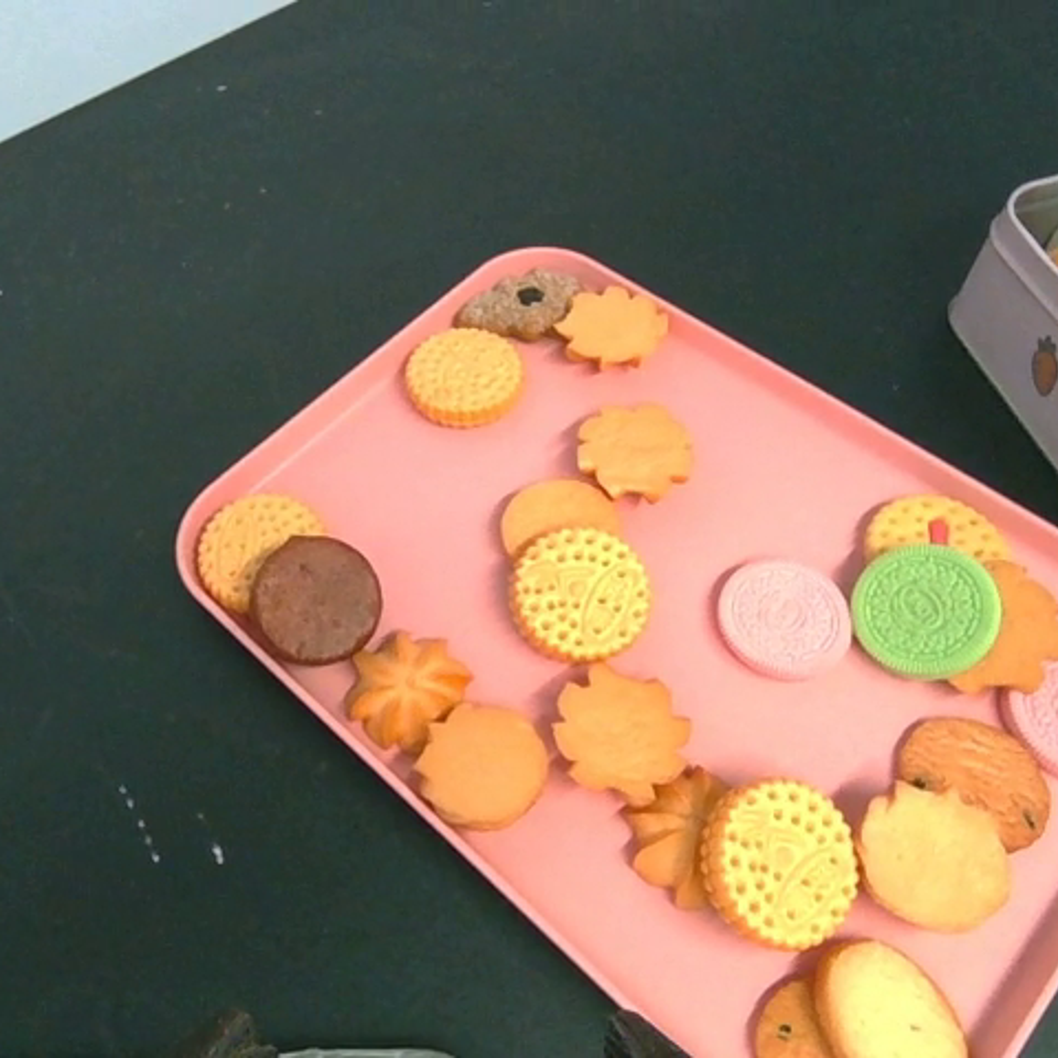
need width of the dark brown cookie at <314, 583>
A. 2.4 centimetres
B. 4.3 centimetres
B
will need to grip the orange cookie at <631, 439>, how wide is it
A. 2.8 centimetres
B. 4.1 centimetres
B
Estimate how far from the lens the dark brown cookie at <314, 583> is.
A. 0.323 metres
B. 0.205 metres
A
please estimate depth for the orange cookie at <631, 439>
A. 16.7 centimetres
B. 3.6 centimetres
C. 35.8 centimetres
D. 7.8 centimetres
C
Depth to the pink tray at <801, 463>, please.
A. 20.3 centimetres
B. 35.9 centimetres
B
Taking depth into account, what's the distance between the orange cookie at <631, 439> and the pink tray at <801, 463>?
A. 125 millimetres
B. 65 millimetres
B
